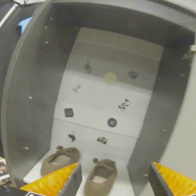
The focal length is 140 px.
Operator: Distance of the surface at (x=108, y=101) from the lens? A rough figure will do. Tell me briefly.
Robot: 51 centimetres or so.
Operator: The surface at (x=152, y=47): more than 20 centimetres from the lens or not? (yes/no)
Robot: yes
Operator: dist the surface at (x=50, y=60) to the surface at (x=81, y=134)? A rough figure will do. Tell me briefly.
Robot: About 33 centimetres apart.
Operator: Roughly how far is the surface at (x=108, y=101) from the surface at (x=114, y=135) in the actual scene? A rough figure will do. Tell me briefly.
Robot: Close to 15 centimetres.
Operator: What is the direct line distance between the surface at (x=61, y=67) and the surface at (x=119, y=174)? A rough figure will do. Tell me briefly.
Robot: 49 centimetres or so.
Operator: what depth is the surface at (x=114, y=135) at
A rough figure will do. Tell me briefly.
Robot: Maybe 51 centimetres.
